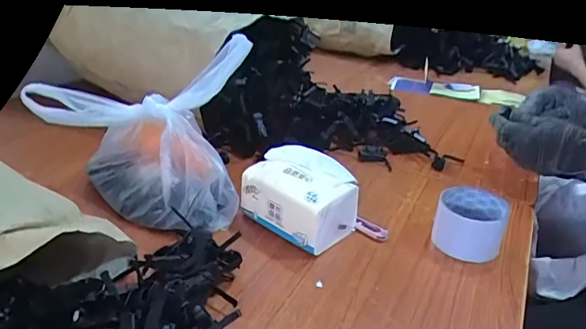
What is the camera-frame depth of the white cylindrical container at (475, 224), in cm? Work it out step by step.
Edges: (479, 188), (461, 260)
Actual size parallel to the image plane ~ 9.6 cm
Apparent size = sqrt((479 - 461)**2 + (260 - 188)**2) = 74 px
Focal length ~ 450 px
Distance from the camera = focal length * actual size / apparent size = 450 * 9.6 / 74 = 58.4 cm
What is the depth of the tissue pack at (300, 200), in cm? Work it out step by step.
Edges: (249, 166), (354, 230)
Actual size parallel to the image plane ~ 16.3 cm
Apparent size = sqrt((354 - 249)**2 + (230 - 166)**2) = 123 px
Distance from the camera = focal length * actual size / apparent size = 450 * 16.3 / 123 = 59.6 cm
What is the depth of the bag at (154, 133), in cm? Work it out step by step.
Edges: (21, 90), (222, 88)
Actual size parallel to the image plane ~ 26.0 cm
Apparent size = sqrt((222 - 21)**2 + (90 - 88)**2) = 201 px
Distance from the camera = focal length * actual size / apparent size = 450 * 26.0 / 201 = 58.2 cm
